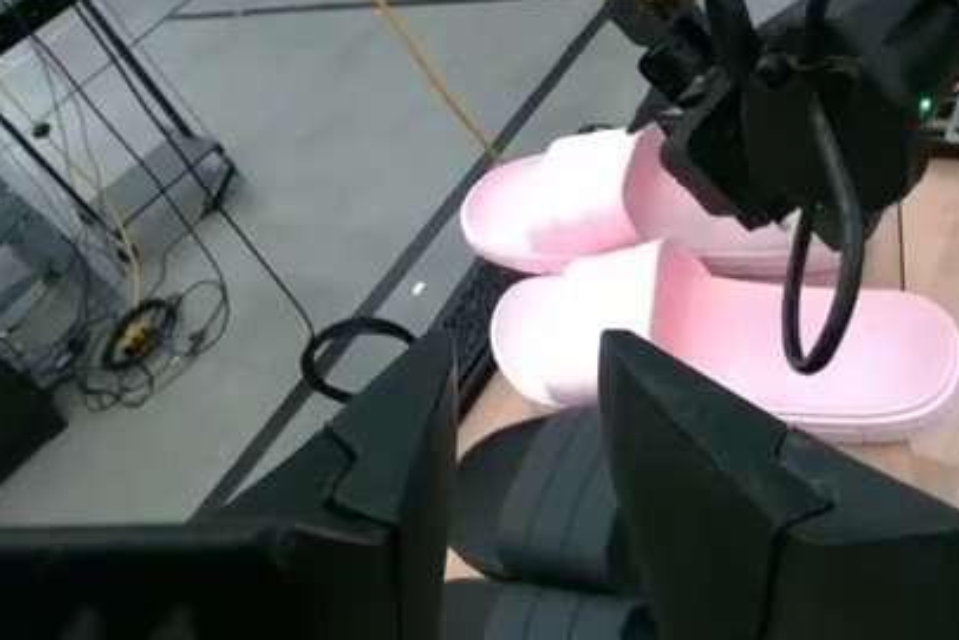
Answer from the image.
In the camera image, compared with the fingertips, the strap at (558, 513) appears lower.
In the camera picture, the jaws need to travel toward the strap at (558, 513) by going down.
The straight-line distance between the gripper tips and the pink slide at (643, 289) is 317 mm.
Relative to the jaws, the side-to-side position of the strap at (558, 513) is 36 mm right.
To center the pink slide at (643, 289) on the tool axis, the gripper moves 92 mm right and 119 mm down.
